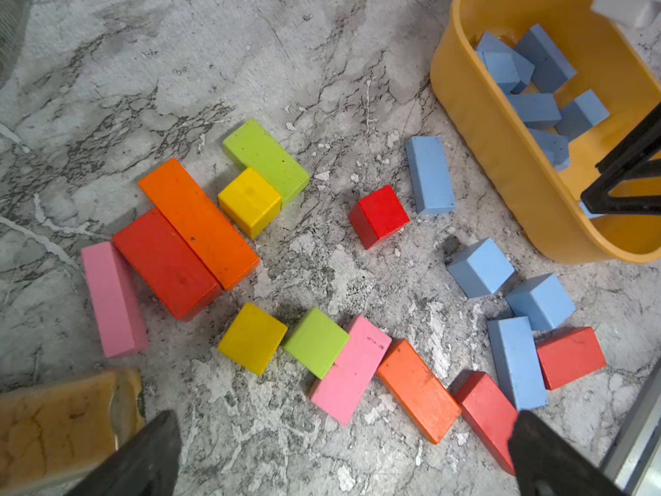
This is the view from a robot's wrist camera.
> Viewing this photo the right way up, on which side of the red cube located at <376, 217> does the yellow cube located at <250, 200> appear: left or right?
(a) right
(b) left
b
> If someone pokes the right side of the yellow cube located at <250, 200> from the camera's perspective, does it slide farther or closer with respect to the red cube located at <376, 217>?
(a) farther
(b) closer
a
